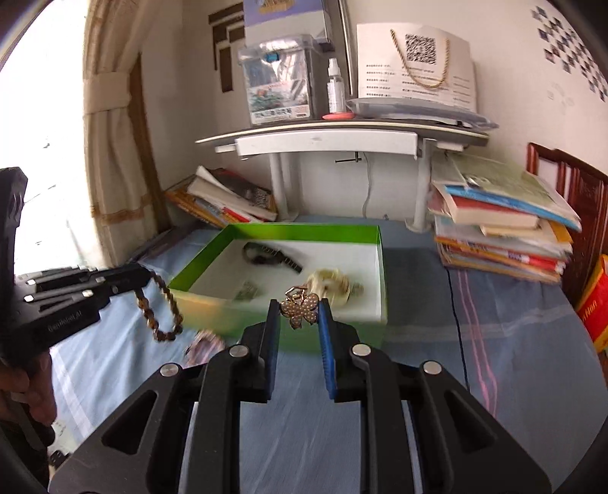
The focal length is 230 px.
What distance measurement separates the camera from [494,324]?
0.769 ft

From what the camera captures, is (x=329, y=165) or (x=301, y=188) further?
(x=301, y=188)

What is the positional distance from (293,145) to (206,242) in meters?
0.34

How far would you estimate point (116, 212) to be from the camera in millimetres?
408

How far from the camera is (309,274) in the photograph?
395mm

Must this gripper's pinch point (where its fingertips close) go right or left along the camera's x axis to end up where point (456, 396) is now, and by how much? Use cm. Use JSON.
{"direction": "right", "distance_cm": 4.4}

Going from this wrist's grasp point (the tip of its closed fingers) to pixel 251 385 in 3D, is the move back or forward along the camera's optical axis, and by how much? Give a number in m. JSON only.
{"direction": "back", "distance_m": 0.067}

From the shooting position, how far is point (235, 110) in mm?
558

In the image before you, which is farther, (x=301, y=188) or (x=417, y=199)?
(x=301, y=188)

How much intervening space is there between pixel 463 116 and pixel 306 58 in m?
0.29

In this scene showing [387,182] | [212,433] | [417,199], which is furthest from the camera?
[387,182]

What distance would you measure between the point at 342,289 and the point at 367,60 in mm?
414

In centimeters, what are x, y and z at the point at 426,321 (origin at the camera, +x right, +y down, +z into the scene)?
(17.0, 10.1, 27.5)

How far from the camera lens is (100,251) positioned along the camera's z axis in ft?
1.34

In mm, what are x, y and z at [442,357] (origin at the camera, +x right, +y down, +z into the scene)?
(170, 133, 221)

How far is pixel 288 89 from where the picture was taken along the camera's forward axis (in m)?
0.36

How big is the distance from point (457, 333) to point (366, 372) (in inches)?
10.64

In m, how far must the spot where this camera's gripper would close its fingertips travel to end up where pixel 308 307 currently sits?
0.009

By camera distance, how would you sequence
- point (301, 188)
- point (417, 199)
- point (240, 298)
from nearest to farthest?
point (240, 298)
point (417, 199)
point (301, 188)

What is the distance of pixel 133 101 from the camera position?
1.216 feet

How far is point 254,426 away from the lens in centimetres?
18.1

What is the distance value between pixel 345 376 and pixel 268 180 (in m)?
0.63

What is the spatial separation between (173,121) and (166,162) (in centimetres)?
12.7

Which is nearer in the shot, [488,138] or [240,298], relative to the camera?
[488,138]

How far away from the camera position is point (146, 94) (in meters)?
0.41

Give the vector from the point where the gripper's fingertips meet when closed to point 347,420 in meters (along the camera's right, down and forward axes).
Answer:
(0.045, 0.134, 0.051)

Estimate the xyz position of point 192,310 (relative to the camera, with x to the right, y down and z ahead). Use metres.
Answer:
(-0.138, 0.081, 0.268)
